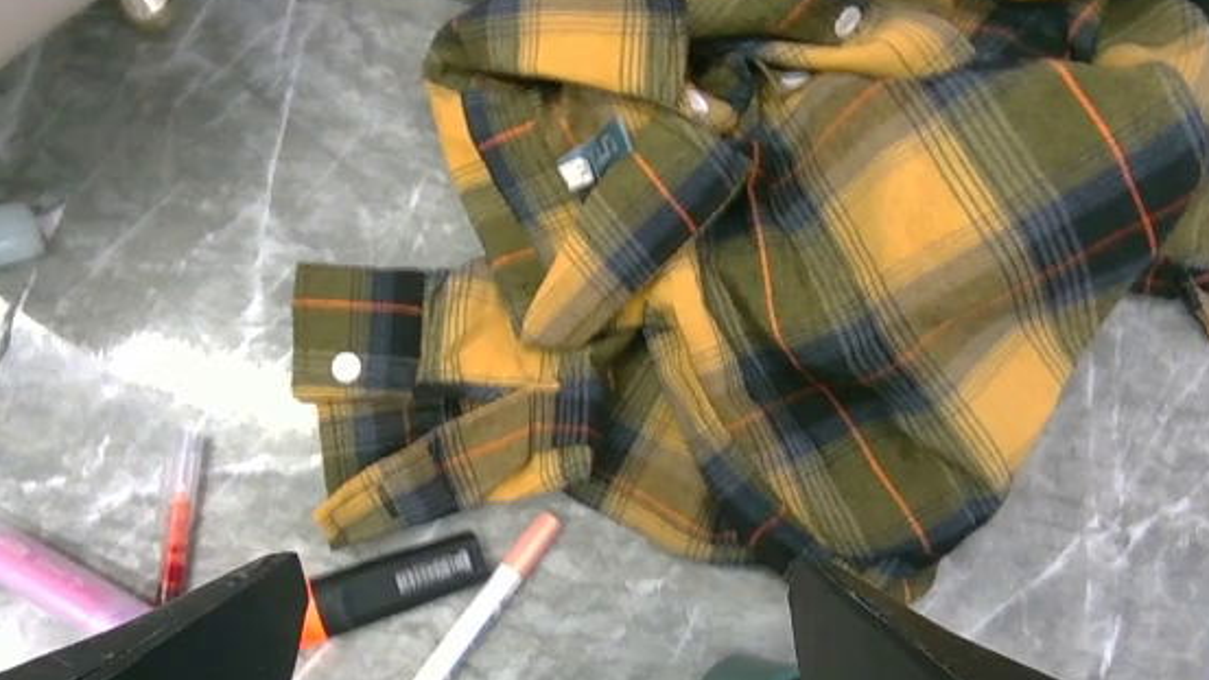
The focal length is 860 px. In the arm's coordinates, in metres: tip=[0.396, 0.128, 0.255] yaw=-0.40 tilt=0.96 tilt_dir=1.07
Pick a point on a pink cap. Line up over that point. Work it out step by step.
Pink cap: at (523, 556)
Spot straight below the gripper: (491, 554)
Error right in the image ≈ 0.015 m
Error up in the image ≈ -0.001 m
Image right, in the arm's axes = (cos(yaw), sin(yaw)) = (cos(-0.40), sin(-0.40)) = (0.921, -0.389)
Image up, in the arm's axes = (-sin(yaw), cos(yaw)) = (0.389, 0.921)
Move = error right × image right + error up × image up = 0.015 × (0.921, -0.389) + (-0.001) × (0.389, 0.921) = (0.013, -0.007) m
Goal = tip + move = (0.396, 0.128) + (0.013, -0.007) = (0.409, 0.121) m
Length of the move = √(0.013² + (-0.007)²) = 0.015 m
Lined up to begin with (within 0.02 m)? 0.015 < 0.02, so yes
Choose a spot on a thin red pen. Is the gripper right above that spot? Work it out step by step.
Thin red pen: at (184, 473)
Spot straight below the gripper: (491, 554)
Error right in the image ≈ -0.132 m
Error up in the image ≈ 0.034 m
Image right, in the arm's axes = (cos(yaw), sin(yaw)) = (cos(-0.40), sin(-0.40)) = (0.921, -0.389)
Image up, in the arm's axes = (-sin(yaw), cos(yaw)) = (0.389, 0.921)
Move = error right × image right + error up × image up = -0.132 × (0.921, -0.389) + 0.034 × (0.389, 0.921) = (-0.108, 0.083) m
Goal = tip + move = (0.396, 0.128) + (-0.108, 0.083) = (0.288, 0.211) m
Length of the move = √((-0.108)² + 0.083²) = 0.136 m
Lined up (within 0.02 m)? 0.136 ≥ 0.02, so no
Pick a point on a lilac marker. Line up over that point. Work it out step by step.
Lilac marker: at (33, 571)
Spot straight below the gripper: (491, 554)
Error right in the image ≈ -0.183 m
Error up in the image ≈ -0.007 m
Image right, in the arm's axes = (cos(yaw), sin(yaw)) = (cos(-0.40), sin(-0.40)) = (0.921, -0.389)
Image up, in the arm's axes = (-sin(yaw), cos(yaw)) = (0.389, 0.921)
Move = error right × image right + error up × image up = -0.183 × (0.921, -0.389) + (-0.007) × (0.389, 0.921) = (-0.171, 0.065) m
Goal = tip + move = (0.396, 0.128) + (-0.171, 0.065) = (0.225, 0.193) m
Length of the move = √((-0.171)² + 0.065²) = 0.183 m
Lined up to begin with (within 0.02 m)? 0.183 ≥ 0.02, so no
